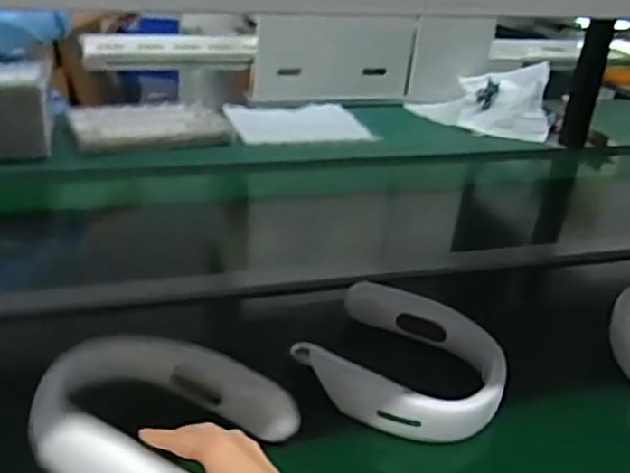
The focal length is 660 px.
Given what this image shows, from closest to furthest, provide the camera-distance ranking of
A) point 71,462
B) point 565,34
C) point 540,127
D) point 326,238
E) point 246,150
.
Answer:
point 71,462 < point 246,150 < point 540,127 < point 326,238 < point 565,34

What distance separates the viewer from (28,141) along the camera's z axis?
1.176 metres

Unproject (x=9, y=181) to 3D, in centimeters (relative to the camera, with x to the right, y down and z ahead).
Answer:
(-58.5, -10.6, 121.1)

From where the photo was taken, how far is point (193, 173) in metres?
1.600

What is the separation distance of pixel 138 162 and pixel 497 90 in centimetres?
89.8

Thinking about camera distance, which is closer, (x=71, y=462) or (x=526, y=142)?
(x=71, y=462)

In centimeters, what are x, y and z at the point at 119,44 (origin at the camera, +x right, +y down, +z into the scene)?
(-49.4, -48.6, 162.2)

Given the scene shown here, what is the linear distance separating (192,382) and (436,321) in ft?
0.955

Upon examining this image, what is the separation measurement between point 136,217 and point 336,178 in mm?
584

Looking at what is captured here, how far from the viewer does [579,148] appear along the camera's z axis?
1517mm

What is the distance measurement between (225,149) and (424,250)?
824 millimetres

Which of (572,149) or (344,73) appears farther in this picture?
(344,73)

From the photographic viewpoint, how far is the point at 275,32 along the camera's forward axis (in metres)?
1.555

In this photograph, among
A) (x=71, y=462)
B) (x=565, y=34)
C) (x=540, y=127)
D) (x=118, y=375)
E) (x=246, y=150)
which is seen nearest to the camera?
(x=71, y=462)

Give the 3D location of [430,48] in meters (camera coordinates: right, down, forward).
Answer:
(0.291, -0.477, 1.695)

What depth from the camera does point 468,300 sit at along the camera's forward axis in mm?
1089

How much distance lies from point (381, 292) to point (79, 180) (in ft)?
2.959

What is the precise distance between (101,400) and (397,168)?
1267 mm

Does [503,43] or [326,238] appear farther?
[503,43]

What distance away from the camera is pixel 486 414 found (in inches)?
25.84

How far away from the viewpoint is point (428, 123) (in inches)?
66.36

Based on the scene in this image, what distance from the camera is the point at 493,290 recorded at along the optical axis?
1074 millimetres

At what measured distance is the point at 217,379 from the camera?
620 mm
